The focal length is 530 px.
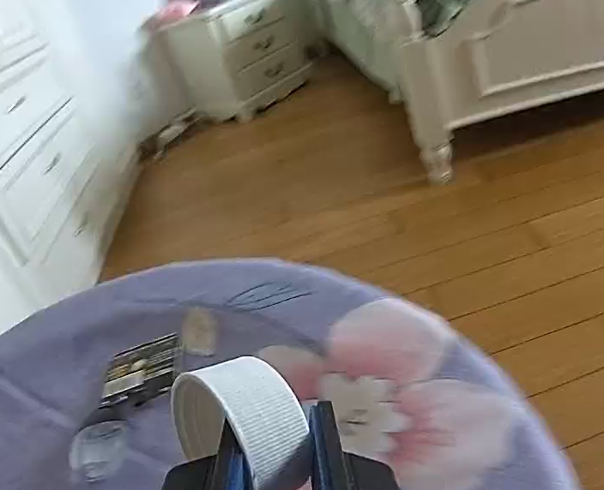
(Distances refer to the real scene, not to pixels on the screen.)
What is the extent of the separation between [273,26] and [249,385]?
2.751m

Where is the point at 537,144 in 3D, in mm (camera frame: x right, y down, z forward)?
(750, -332, 1552)

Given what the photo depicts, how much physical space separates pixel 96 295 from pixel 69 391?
0.104 m

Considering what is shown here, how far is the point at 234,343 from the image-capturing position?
329 millimetres

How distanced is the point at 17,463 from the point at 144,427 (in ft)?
0.345

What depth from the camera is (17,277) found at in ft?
3.954

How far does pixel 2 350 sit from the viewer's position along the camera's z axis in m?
0.409

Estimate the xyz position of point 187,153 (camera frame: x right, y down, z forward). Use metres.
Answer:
(-0.552, -0.450, 2.509)

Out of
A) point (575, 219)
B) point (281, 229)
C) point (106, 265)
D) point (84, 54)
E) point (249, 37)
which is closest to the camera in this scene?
point (575, 219)

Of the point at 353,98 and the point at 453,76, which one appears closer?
the point at 453,76

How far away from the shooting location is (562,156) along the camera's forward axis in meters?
1.454

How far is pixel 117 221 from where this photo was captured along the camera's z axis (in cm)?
203.6

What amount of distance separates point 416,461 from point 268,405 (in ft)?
0.474

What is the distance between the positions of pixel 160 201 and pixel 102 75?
2.546ft

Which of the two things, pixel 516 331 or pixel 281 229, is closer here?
pixel 516 331

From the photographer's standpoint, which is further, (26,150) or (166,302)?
(26,150)

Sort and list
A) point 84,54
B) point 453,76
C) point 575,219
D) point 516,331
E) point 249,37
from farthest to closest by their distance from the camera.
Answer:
point 249,37 → point 84,54 → point 453,76 → point 575,219 → point 516,331

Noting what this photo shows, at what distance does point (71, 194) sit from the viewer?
1.668m

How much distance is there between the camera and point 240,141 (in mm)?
2391

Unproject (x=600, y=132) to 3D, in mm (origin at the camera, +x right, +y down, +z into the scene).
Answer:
(973, -385, 1501)

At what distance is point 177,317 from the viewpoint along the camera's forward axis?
14.55 inches

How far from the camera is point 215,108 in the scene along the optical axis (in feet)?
8.859

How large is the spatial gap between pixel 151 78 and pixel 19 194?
1525mm
